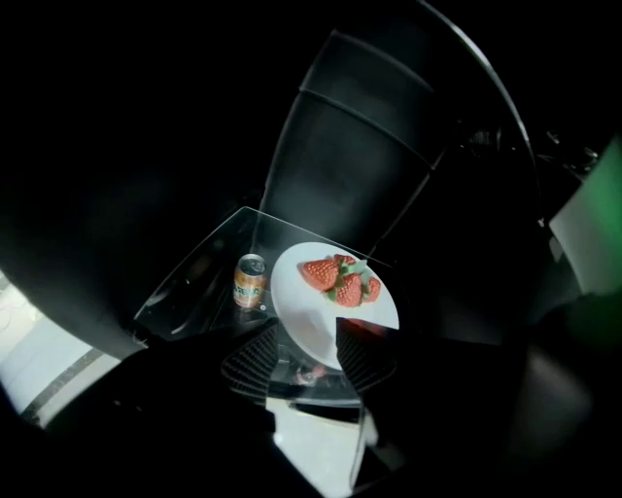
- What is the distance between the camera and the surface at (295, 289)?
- The distance between the lens and the surface at (295, 289) is 13.9 cm.
